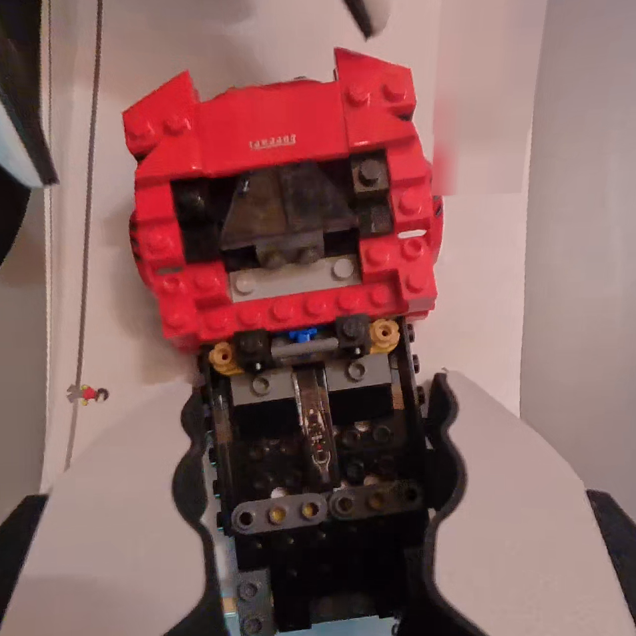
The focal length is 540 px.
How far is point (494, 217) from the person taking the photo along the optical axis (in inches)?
6.09

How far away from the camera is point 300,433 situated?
13.1 cm

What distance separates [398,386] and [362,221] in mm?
41

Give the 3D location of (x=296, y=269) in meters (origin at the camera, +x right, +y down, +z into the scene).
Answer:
(-0.005, -0.010, 0.134)

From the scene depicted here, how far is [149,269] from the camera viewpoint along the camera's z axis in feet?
0.423

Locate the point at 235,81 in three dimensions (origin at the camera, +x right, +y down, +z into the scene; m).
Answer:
(-0.022, -0.062, 0.165)

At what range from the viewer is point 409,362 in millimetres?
133

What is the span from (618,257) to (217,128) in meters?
0.109

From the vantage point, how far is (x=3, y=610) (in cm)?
6.5

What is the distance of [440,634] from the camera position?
6.3 centimetres

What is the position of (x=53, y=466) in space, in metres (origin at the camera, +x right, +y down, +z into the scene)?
(-0.073, 0.042, 0.144)

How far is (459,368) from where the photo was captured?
0.477 ft

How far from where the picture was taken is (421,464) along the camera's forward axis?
130 mm

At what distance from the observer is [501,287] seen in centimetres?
15.0
